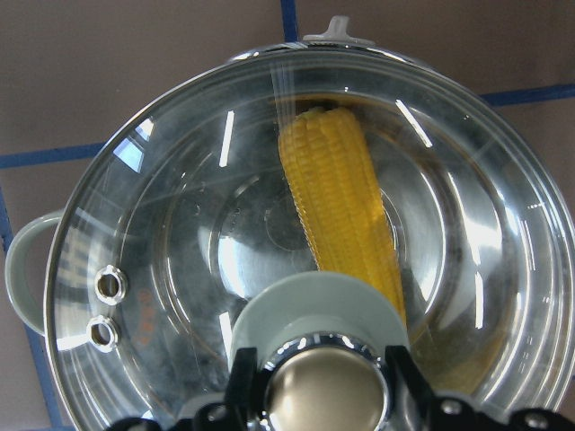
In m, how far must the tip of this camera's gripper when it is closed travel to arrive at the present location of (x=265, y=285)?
0.14

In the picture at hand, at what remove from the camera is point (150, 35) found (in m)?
0.29

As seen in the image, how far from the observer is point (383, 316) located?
16.2 cm

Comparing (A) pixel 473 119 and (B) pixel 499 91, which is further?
(B) pixel 499 91

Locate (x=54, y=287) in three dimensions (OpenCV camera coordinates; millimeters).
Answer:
(-110, 35, 191)

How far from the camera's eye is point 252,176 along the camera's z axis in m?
0.27

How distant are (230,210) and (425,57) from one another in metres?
0.18

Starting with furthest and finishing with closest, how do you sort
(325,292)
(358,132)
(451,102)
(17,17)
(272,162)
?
(17,17) > (272,162) > (358,132) > (451,102) > (325,292)

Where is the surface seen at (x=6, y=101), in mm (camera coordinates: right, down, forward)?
(-210, -82, 302)

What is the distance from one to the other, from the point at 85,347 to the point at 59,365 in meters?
0.01

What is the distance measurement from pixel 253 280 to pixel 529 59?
0.25 metres

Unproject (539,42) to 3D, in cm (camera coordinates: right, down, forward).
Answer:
(17.7, -12.2, 29.6)

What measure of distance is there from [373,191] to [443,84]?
0.07 meters

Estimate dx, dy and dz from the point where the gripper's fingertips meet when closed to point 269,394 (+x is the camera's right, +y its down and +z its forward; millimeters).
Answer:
(-19, -1, -24)

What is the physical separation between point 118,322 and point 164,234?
5.7 centimetres

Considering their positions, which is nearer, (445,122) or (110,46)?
(445,122)

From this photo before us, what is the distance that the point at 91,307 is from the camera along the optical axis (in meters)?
0.21

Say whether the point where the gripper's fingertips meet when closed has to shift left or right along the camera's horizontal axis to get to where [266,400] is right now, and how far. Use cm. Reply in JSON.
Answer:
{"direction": "left", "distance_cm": 2.0}

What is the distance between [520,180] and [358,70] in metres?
0.09

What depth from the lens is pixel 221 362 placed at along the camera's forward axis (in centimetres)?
26.6

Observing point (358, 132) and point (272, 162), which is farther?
point (272, 162)

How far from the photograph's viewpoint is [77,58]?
29.7 cm

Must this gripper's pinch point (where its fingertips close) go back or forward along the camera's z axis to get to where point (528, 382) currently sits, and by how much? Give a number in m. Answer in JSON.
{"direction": "forward", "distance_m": 0.041}

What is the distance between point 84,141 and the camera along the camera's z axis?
0.31m

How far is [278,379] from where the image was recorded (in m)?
0.14

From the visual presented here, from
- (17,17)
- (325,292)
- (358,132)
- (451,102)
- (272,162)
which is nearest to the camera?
(325,292)

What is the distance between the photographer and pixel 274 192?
28.2cm
